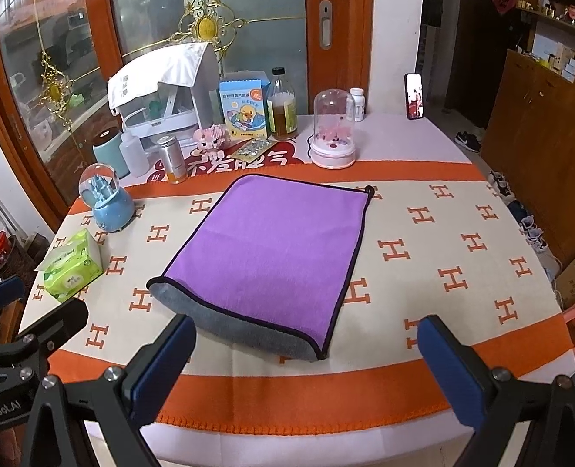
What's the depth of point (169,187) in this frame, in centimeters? Maybe 59.5 cm.
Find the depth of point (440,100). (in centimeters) The depth is 274.0 cm.
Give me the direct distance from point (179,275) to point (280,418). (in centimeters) That's roughly 27.4 cm.
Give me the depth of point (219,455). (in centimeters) Looks like 23.7 cm.
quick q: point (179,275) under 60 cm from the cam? Yep
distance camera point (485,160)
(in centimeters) 181.7 cm or so.
